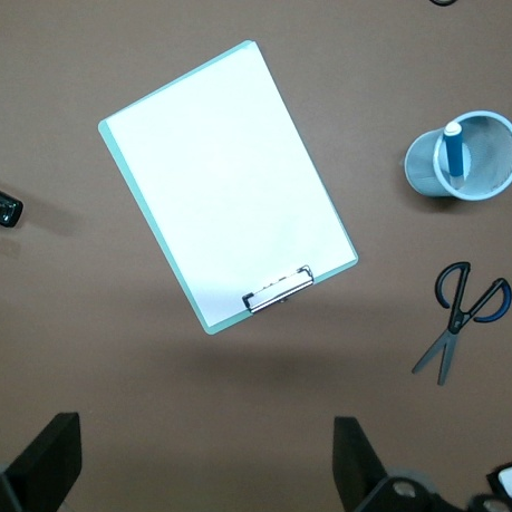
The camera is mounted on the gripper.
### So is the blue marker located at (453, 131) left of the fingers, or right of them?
right

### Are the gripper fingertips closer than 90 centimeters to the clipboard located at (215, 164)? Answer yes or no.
yes

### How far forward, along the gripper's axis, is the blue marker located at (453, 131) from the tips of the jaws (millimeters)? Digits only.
275

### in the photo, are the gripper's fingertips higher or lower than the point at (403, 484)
higher

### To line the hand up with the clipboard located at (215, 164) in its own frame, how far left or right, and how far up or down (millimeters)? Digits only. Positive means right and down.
(-15, -147)

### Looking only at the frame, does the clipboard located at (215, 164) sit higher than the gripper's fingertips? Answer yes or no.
yes

